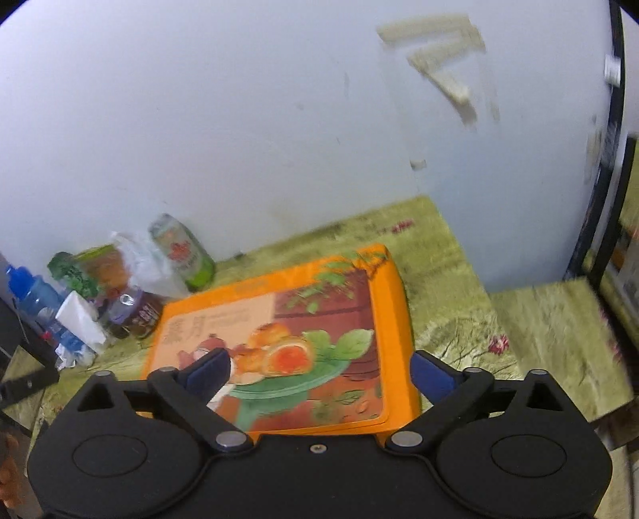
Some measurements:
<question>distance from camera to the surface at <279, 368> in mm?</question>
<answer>Roughly 320 mm</answer>
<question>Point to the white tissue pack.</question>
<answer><82, 319></answer>
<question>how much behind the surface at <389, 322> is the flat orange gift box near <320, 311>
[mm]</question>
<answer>Roughly 51 mm</answer>
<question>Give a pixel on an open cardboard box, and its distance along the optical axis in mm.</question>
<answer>No open cardboard box in view</answer>
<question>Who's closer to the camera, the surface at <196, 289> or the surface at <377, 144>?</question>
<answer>The surface at <377, 144></answer>
